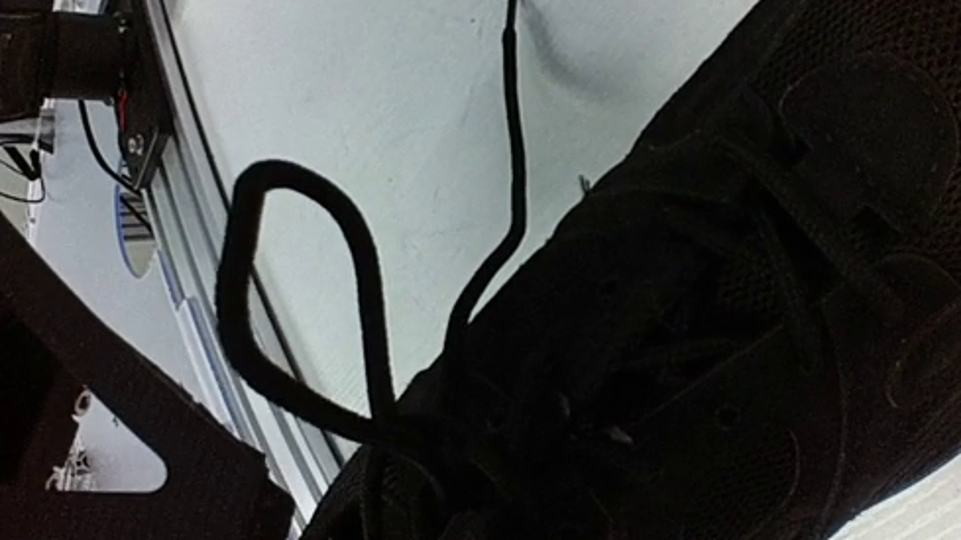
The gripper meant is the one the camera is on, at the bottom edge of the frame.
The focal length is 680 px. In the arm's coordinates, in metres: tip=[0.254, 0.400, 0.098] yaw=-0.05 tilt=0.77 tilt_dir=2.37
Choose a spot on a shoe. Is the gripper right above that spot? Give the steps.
Shoe: at (863, 230)
Where the gripper would land: (571, 527)
Error right in the image ≈ 0.036 m
Error up in the image ≈ 0.046 m
Image right, in the arm's axes = (cos(yaw), sin(yaw)) = (cos(-0.05), sin(-0.05)) = (0.999, -0.050)
Image up, in the arm's axes = (-sin(yaw), cos(yaw)) = (0.050, 0.999)
Move = error right * image right + error up * image up = 0.036 * (0.999, -0.050) + 0.046 * (0.050, 0.999) = (0.038, 0.044) m
New position = tip + move = (0.254, 0.400) + (0.038, 0.044) = (0.292, 0.444) m
Distance to move = sqrt(0.038^2 + 0.044^2) = 0.058 m
Lined up (within 0.02 m)? 0.058 >= 0.02, so no
